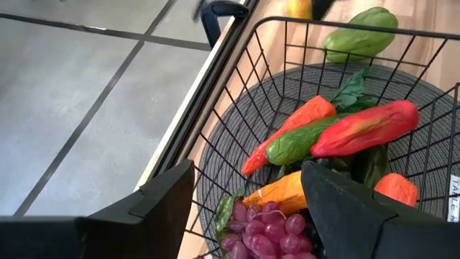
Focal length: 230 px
Input: Measuring horizontal pixel position from the image's left edge, is the red pepper at pixel 368,129 farther from that edge than the cucumber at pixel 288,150?
Output: yes
Input: If you swept your gaze across the photo from one side edge to the other, which edge, right or left, should you start from to reach the carrot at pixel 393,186 as early as possible?
Output: right
Input: Would cropping away the left half of this picture keep the leaf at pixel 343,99 in view?
Output: yes
Input: Treating the picture as a map oriented with south at the top, which is further south: the carrot or the leaf?
Output: the leaf
Input: To find the cucumber in the image after spotting the red pepper at pixel 368,129, should I look right or left?
Output: left
Input: If y coordinates were measured upward from the bottom edge of the photo, which of the cucumber or the leaf would have the larger y?
Output: the leaf
